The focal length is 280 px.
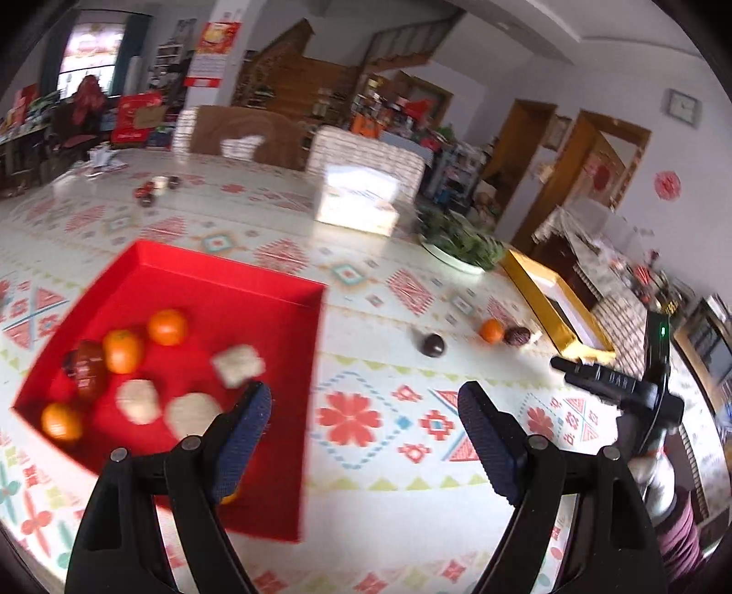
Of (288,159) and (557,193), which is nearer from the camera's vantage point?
(288,159)

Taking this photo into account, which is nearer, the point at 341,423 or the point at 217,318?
the point at 341,423

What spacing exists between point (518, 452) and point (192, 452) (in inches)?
3.82

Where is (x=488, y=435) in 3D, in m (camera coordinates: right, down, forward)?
(0.041, 0.042, 0.079)

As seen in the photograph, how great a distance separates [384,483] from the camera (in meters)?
0.18

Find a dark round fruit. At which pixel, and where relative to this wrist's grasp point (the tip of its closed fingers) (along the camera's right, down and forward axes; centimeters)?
(433, 344), offset (7.4, 0.5, 16.8)

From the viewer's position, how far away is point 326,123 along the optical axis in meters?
2.81

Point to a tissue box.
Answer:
(357,206)

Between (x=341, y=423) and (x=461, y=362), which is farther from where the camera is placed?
(x=461, y=362)

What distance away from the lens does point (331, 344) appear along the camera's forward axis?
0.910 feet

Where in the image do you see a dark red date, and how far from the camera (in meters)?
[517, 335], 0.373 meters

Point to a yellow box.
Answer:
(545, 297)

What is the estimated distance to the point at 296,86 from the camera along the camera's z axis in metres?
2.91

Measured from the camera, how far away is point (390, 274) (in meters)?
0.41

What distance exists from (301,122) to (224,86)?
1.22 m

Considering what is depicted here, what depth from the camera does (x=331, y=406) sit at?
0.22 meters

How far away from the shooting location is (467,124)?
12.949 feet

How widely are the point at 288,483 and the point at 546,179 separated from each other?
3.22 m

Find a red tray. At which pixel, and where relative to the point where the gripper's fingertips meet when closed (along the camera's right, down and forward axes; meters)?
[220, 293], offset (-0.151, -0.050, 0.137)

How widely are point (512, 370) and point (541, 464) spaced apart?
32.9 centimetres

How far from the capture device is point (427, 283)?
43.5 cm

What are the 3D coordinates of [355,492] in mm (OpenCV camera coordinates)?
(-7, 135, 174)
